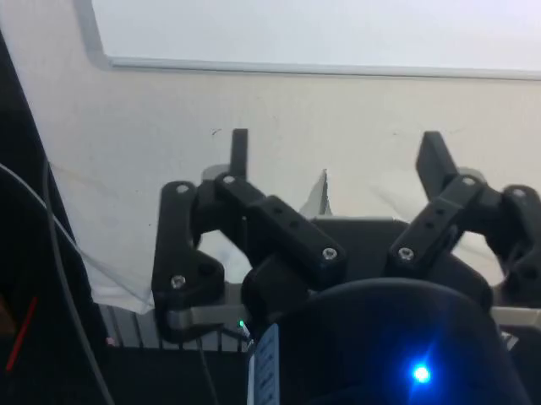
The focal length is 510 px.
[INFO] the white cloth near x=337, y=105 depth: 60.8 centimeters
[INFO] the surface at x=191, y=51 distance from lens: 55.8 centimeters
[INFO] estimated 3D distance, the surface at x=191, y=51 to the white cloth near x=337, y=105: 17.9 centimeters
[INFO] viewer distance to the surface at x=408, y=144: 64.9 centimeters
